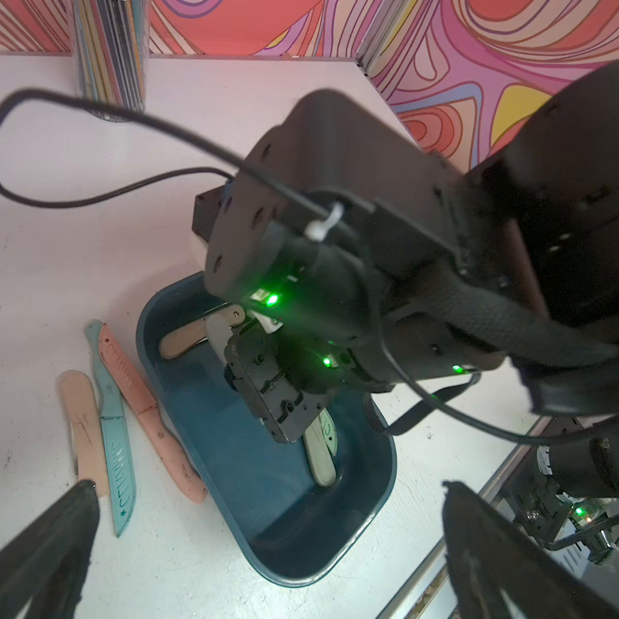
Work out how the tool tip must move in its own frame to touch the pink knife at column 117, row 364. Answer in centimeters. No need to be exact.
left 13cm / down 9cm / forward 19cm

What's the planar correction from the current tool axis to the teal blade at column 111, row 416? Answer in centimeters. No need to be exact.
left 13cm / down 12cm

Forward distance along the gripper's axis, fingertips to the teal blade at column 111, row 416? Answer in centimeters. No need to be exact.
~16cm

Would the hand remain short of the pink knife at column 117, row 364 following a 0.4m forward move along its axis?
no

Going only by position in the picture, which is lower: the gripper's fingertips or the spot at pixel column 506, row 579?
the spot at pixel column 506, row 579

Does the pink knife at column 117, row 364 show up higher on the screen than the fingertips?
yes

